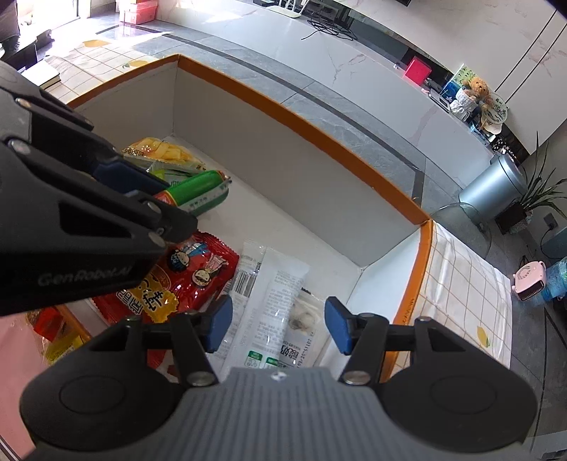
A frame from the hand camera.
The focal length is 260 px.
From the viewpoint of this shot, is the red snack bag seen at (184, 280) under 300 millimetres away? Answer: yes
Straight-line distance, the surface at (171, 138) to the surface at (152, 185)? Give it in millimeters. No need to be exact. Don't use digits. Answer: two hundred millimetres
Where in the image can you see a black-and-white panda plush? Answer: no black-and-white panda plush in view
Which sits closer to the camera, the surface at (480, 95) or the surface at (185, 282), in this frame? Answer: the surface at (185, 282)
